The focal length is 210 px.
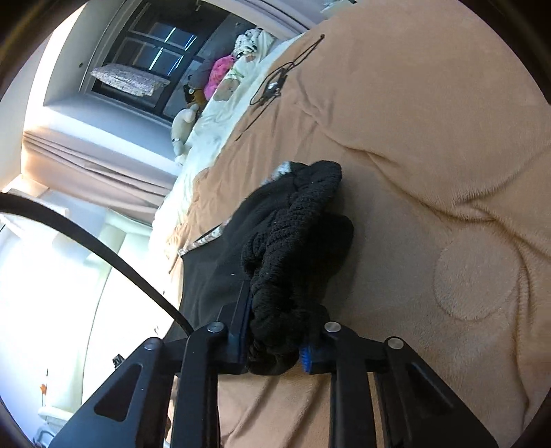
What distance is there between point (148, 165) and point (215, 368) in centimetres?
145.3

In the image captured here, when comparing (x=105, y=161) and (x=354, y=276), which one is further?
(x=105, y=161)

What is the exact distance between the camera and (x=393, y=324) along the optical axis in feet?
0.364

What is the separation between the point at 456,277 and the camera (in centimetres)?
8.8

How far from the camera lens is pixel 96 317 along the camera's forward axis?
3.035ft

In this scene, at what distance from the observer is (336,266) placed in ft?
0.529

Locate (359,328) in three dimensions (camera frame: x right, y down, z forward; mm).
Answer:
(56, 60, 128)

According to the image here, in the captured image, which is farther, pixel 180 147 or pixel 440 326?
pixel 180 147

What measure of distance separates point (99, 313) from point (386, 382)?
1.466m

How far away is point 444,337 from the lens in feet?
0.267

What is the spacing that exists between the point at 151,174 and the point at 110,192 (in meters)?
0.373

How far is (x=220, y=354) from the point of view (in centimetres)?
6.9

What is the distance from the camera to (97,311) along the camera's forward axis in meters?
0.950

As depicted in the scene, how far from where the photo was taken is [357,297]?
140mm

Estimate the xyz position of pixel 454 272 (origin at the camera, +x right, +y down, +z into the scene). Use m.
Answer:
(0.099, 0.020, 0.090)

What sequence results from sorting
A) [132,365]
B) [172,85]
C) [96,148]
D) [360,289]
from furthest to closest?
[172,85] > [96,148] > [360,289] > [132,365]

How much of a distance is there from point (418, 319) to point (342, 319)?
0.055 m

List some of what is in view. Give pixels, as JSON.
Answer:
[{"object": "ribbed waistband", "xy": [300, 234]}, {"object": "black pants", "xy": [214, 262]}]
